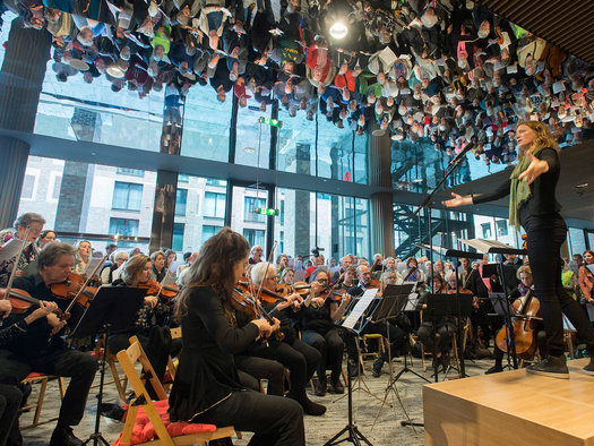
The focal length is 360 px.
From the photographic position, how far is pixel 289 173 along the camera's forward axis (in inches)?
365

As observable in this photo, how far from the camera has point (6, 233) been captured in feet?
14.9

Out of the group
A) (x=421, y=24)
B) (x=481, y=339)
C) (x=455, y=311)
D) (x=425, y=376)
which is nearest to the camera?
(x=455, y=311)

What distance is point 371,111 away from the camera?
990 cm

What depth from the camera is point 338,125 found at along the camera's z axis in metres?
9.06

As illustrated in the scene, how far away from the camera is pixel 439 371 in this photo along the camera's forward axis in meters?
4.79

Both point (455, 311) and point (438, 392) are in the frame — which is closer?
point (438, 392)

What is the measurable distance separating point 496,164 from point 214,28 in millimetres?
7544

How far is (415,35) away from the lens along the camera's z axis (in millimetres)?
6057

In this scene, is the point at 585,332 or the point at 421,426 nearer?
the point at 585,332

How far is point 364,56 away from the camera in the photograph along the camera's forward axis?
677 cm

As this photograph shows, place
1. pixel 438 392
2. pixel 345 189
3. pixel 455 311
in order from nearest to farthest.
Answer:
pixel 438 392, pixel 455 311, pixel 345 189

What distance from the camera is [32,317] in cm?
256

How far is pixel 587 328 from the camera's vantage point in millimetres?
1978

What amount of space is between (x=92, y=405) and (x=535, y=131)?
4459 millimetres

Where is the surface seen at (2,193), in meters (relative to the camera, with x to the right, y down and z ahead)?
(-5.49, -0.57, 7.12)

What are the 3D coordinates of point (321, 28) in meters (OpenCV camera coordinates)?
(0.41, -3.15, 5.81)

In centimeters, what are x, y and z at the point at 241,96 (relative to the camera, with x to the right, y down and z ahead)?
(-118, -273, 787)

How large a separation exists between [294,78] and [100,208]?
525cm

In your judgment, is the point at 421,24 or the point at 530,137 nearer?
the point at 530,137

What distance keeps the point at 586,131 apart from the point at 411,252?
6.29m

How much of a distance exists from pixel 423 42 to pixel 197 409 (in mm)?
6422

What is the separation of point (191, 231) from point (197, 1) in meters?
5.22
